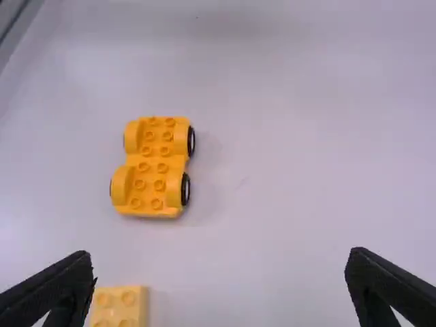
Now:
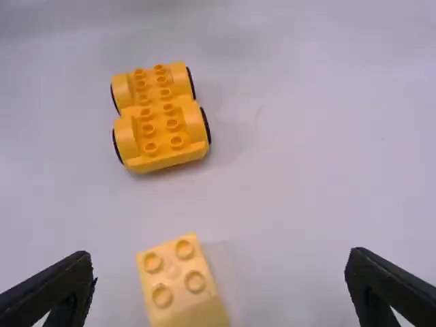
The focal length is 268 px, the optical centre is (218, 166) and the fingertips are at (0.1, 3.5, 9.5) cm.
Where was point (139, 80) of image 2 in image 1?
[149, 130]
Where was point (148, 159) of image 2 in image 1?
[131, 210]
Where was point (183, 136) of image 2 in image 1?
[161, 199]
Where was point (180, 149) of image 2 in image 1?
[157, 210]
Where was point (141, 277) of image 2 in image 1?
[93, 308]
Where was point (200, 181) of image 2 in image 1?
[170, 235]
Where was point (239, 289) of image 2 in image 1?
out of view
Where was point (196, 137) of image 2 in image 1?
[170, 203]
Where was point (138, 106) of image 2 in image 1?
[141, 156]
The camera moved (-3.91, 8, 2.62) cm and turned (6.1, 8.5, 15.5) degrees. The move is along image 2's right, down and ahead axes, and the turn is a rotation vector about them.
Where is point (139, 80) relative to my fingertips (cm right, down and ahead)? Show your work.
Match in image 1: (149, 130)
Lens distortion: small
Without the rotation = (149, 130) rotated by (-6.1, -8.5, -15.5) degrees = (102, 183)
Parallax in y = 183 - 80 = 103 px
Pixels from centre = 183 - 166 = 17 px
Depth = (focal length * move down - pixels from centre * move ahead) / parallax = (268 * 8 - 17 * 2.62) / 103 = (2144 - 44.54) / 103 = 2099.46 / 103 = 20.4 cm
Right of the camera = (x - centre x) * depth / focal length = (139 - 218) * 20.4 / 268 = -6.0 cm
Down from the camera = (y - centre y) * depth / focal length = (80 - 166) * 20.4 / 268 = -6.5 cm
Offset = (right, down, depth) - fingertips = (-6.0, -6.5, 20.4) - (0.1, 3.5, 9.5) = (-6.1, -10.0, 10.9) cm
Between the fingers? no
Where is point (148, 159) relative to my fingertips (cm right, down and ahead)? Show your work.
Match in image 1: (131, 210)
Lens distortion: small
Without the rotation = (131, 210) rotated by (-6.1, -8.5, -15.5) degrees = (102, 273)
Parallax in y = 273 - 159 = 114 px
Pixels from centre = 273 - 166 = 107 px
Depth = (focal length * move down - pixels from centre * move ahead) / parallax = (268 * 8 - 107 * 2.62) / 114 = (2144 - 280.34) / 114 = 1863.66 / 114 = 16.3 cm
Right of the camera = (x - centre x) * depth / focal length = (148 - 218) * 16.3 / 268 = -4.3 cm
Down from the camera = (y - centre y) * depth / focal length = (159 - 166) * 16.3 / 268 = -0.4 cm
Offset = (right, down, depth) - fingertips = (-4.3, -0.4, 16.3) - (0.1, 3.5, 9.5) = (-4.4, -3.9, 6.8) cm
Between the fingers? no
